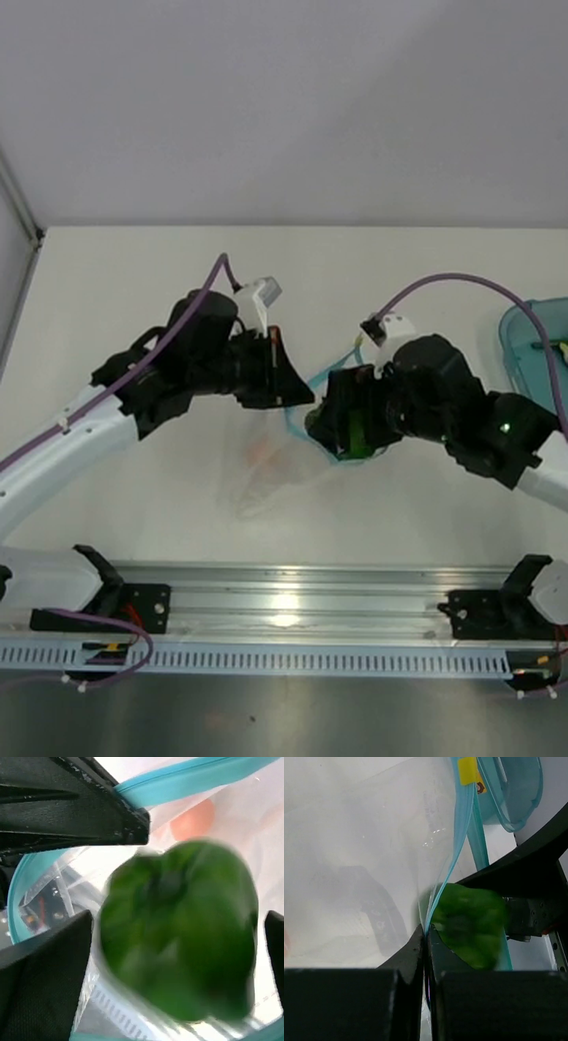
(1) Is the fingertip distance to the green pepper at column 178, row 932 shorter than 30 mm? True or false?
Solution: true
